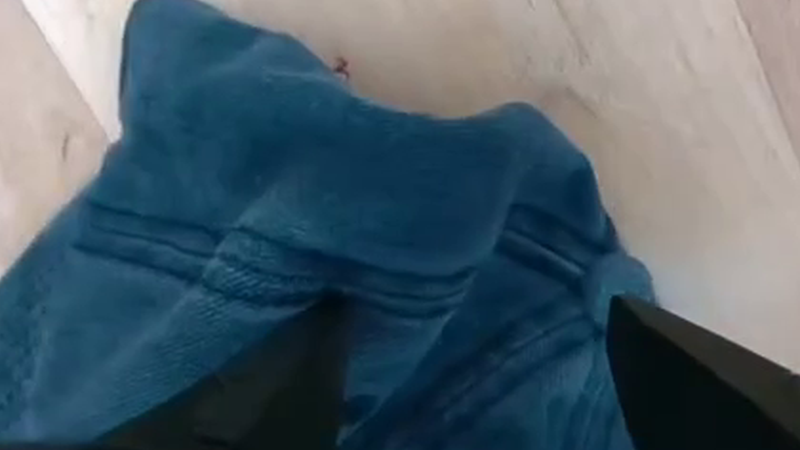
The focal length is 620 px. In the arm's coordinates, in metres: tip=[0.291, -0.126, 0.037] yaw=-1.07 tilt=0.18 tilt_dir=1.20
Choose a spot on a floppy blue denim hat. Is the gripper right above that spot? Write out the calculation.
Floppy blue denim hat: pixel (279, 193)
Spot straight below the gripper: (477, 290)
Gap right in the image ≈ -0.038 m
Gap up in the image ≈ 0.020 m
Image right, in the arm's axes = (cos(yaw), sin(yaw)) = (cos(-1.07), sin(-1.07)) = (0.480, -0.877)
Image up, in the arm's axes = (-sin(yaw), cos(yaw)) = (0.877, 0.480)
Move = gap right × image right + gap up × image up = -0.038 × (0.480, -0.877) + 0.020 × (0.877, 0.480) = (-0.001, 0.043) m
Goal = tip + move = (0.291, -0.126) + (-0.001, 0.043) = (0.290, -0.083) m
Distance to move = √((-0.001)² + 0.043²) = 0.043 m
Lined up (within 0.02 m)? 0.043 ≥ 0.02, so no
